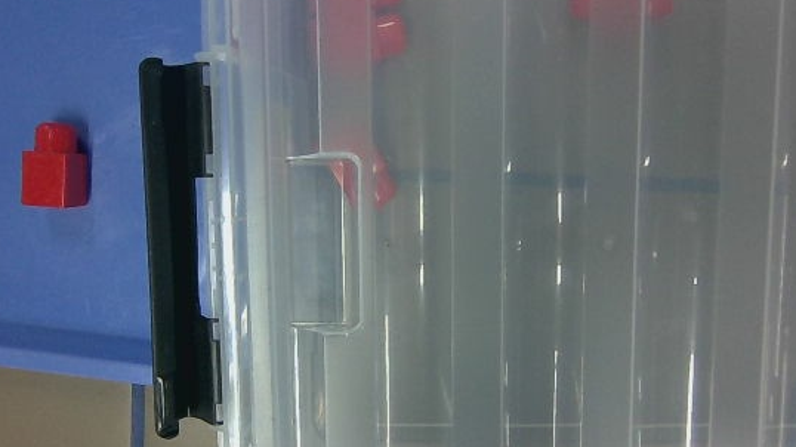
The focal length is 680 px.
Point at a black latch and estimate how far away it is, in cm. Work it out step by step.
Position in the image: (181, 253)
Edges: (174, 66), (188, 417)
Span in pixels = √((188 - 174)² + (417 - 66)²) = 351 px
Actual span ≈ 16.6 cm
Distance from the camera = focal length · actual span / span in pixels = 680 · 16.6 / 351 = 32.2 cm
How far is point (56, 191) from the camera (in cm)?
46.7
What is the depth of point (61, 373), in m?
0.489
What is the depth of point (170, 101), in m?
0.314
